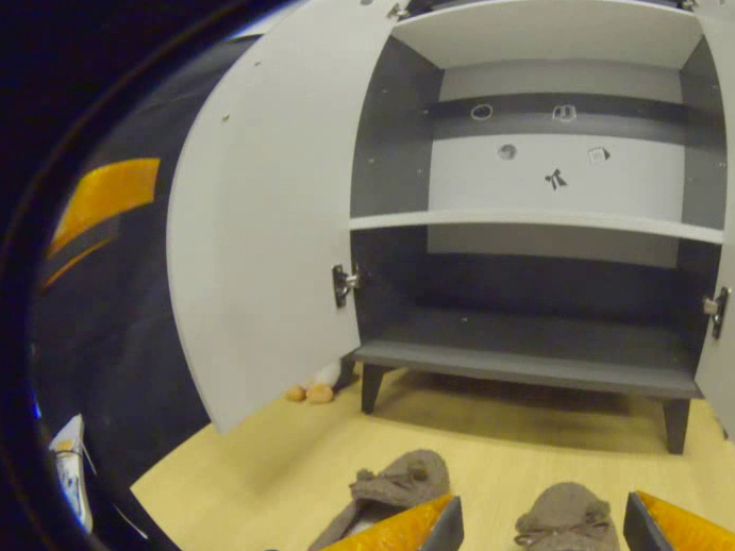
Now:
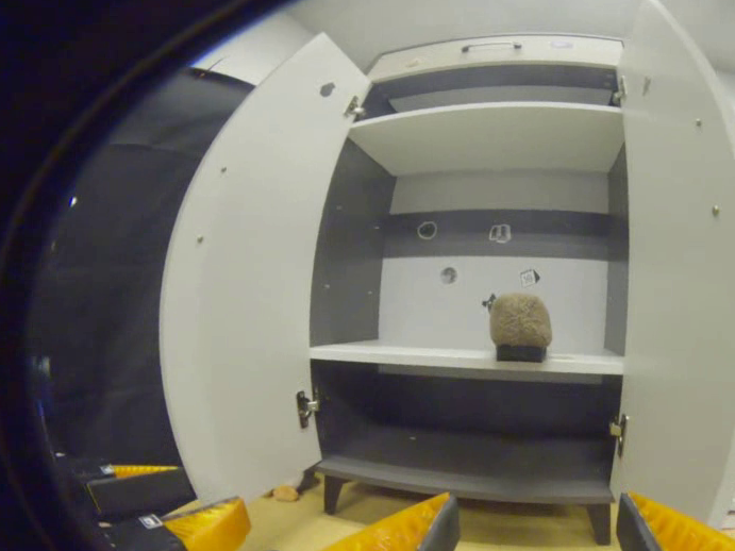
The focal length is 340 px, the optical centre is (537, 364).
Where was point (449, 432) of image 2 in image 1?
[506, 318]
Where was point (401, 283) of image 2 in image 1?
[454, 160]
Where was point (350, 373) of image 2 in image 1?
[395, 250]
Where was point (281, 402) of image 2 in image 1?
[314, 279]
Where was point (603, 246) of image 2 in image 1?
[680, 132]
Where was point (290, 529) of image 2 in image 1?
[320, 437]
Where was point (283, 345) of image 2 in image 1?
[319, 217]
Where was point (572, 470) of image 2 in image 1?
[650, 357]
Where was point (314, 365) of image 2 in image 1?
[354, 237]
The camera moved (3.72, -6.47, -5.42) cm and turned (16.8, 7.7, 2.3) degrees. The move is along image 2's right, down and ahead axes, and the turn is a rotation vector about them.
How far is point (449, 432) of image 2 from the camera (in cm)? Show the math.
Same point in image 1: (506, 318)
Lens distortion: too large to triangulate
Depth by eye ≈ 62.7 cm
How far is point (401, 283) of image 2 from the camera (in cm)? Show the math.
Same point in image 1: (454, 160)
Lens distortion: too large to triangulate
Depth by eye ≈ 67.2 cm
